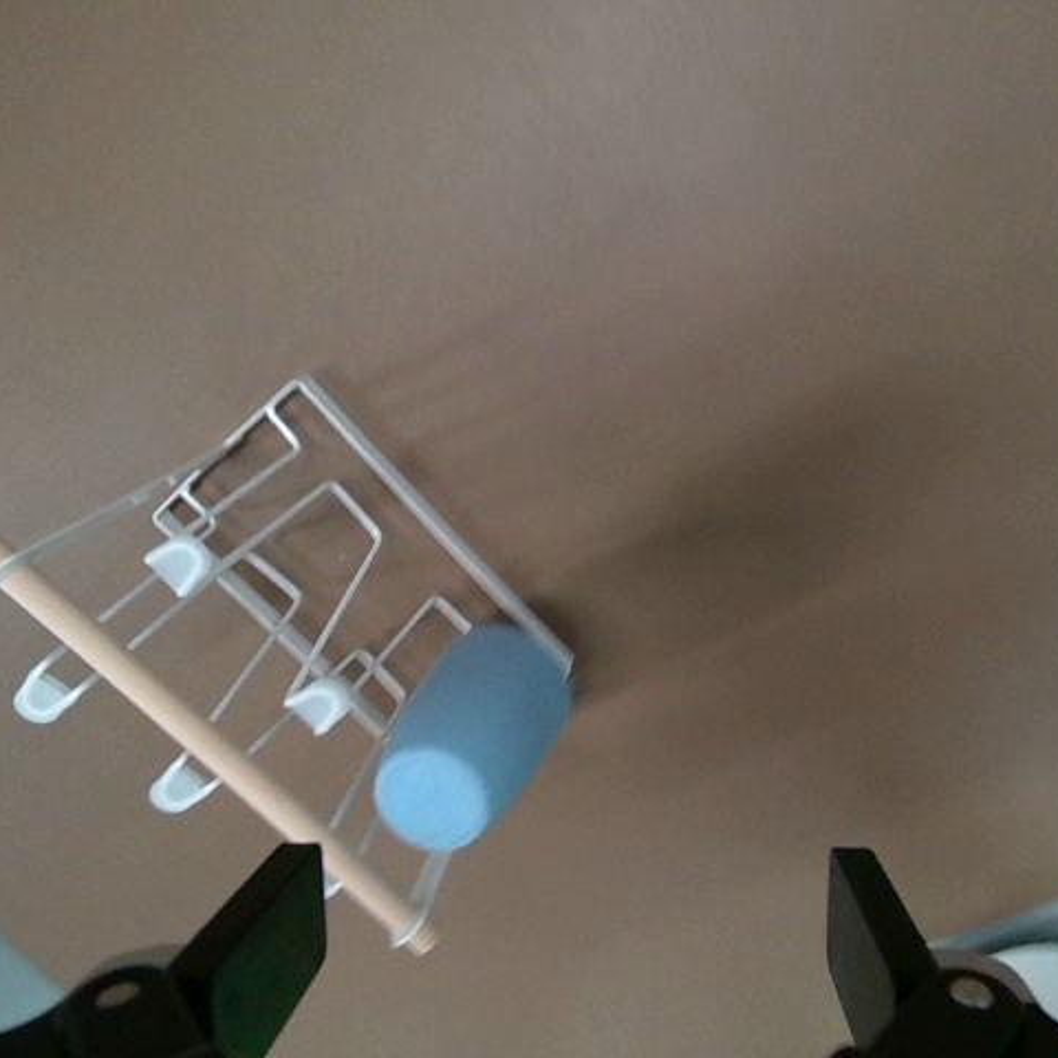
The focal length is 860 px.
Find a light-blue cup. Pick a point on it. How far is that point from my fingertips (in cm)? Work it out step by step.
Where the fingertips would meet: at (581, 861), depth ≈ 16.4 cm
Light-blue cup: at (483, 717), depth ≈ 40.1 cm
Forward = object depth - fingertip depth = 40.1 - 16.4 = 23.7 cm
Right of the fingertips ≈ -6.1 cm
Down from the fingertips ≈ 2.2 cm
Distance = √(forward² + right² + down²) = √(23.7² + (-6.1)² + 2.2²) = 24.6 cm
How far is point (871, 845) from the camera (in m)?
0.568
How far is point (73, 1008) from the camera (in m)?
0.102
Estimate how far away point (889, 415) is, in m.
0.453
